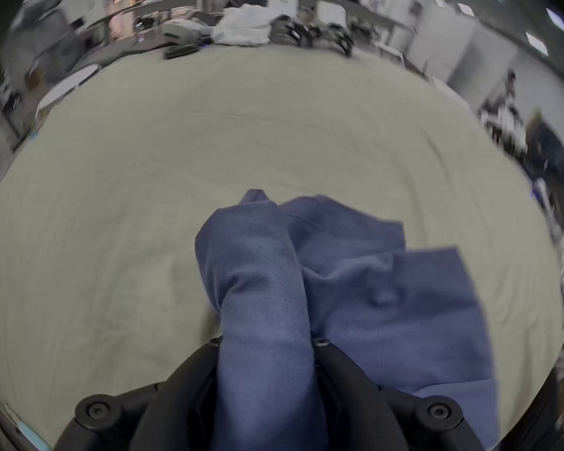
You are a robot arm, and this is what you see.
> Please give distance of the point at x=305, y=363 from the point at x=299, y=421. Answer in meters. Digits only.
0.03
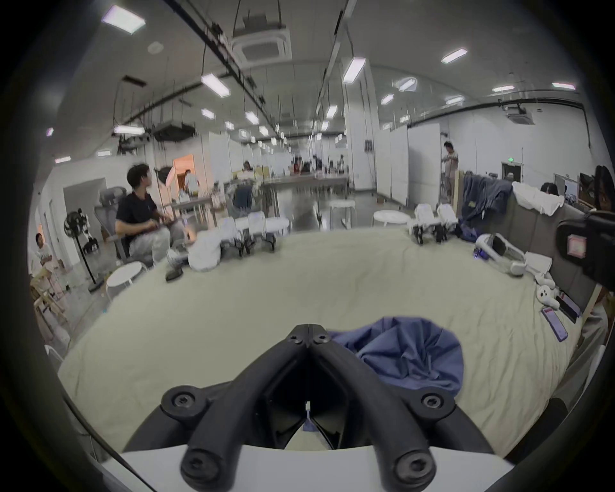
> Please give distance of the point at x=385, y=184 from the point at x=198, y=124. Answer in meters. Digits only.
7.22
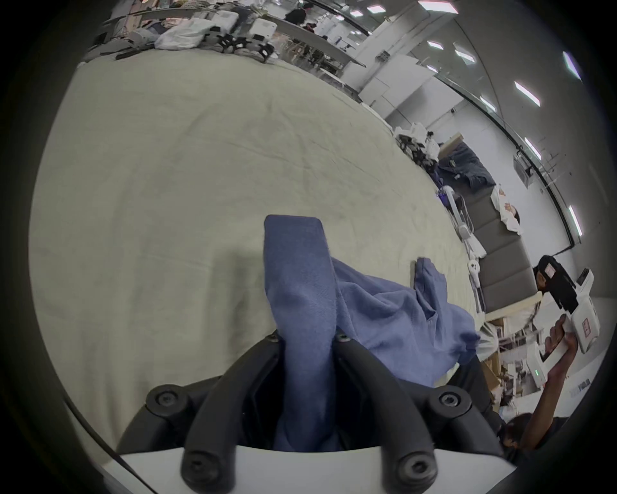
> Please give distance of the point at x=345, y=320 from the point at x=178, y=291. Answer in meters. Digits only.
0.11
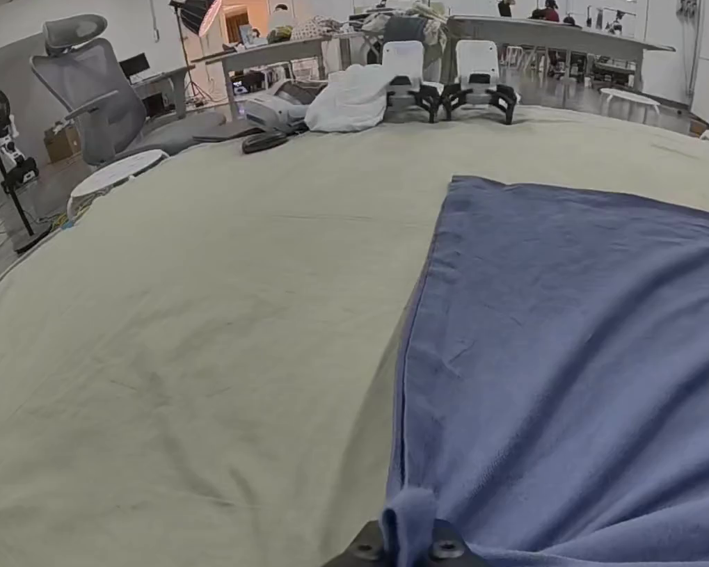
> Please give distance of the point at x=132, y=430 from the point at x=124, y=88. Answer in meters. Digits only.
1.93
